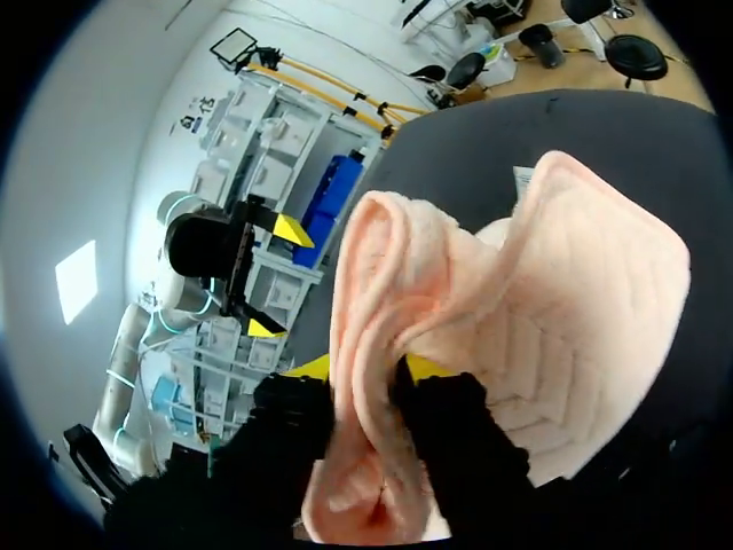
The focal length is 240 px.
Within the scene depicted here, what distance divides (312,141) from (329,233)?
0.705 metres

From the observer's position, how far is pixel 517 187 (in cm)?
18.4

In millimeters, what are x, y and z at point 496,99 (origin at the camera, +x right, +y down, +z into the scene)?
(165, -231, 227)

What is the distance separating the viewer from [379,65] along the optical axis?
1.467 meters

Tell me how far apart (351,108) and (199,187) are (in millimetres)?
1284

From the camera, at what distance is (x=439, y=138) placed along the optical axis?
33.0cm

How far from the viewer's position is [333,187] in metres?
1.551

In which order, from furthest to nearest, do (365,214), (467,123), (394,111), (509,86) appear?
(394,111) → (509,86) → (467,123) → (365,214)

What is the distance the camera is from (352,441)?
0.080 meters

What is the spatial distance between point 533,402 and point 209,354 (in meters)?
2.614

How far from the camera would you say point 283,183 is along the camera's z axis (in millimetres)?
1607

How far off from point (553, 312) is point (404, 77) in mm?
2236

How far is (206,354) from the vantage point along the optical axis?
1.908 metres

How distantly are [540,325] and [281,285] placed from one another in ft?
6.838

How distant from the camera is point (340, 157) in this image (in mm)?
1600

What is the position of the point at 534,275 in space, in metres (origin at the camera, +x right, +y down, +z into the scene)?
(0.098, 0.002, 0.123)

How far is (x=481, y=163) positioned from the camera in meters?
0.234

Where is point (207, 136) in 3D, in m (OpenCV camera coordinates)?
(-1.254, -1.037, 1.301)

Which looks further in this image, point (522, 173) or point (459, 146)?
point (459, 146)

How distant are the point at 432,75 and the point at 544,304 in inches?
52.82

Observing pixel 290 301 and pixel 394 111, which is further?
pixel 290 301

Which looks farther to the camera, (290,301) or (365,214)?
(290,301)

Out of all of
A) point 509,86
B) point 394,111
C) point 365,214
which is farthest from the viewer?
point 394,111
